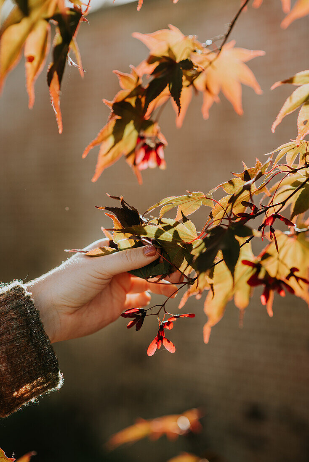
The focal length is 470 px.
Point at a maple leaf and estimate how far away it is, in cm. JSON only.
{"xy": [61, 56], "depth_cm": 32.2}
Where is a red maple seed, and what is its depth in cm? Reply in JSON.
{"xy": [162, 335], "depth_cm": 37.6}
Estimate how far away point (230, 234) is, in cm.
31.9
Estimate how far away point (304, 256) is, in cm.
46.2
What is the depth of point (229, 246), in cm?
31.3
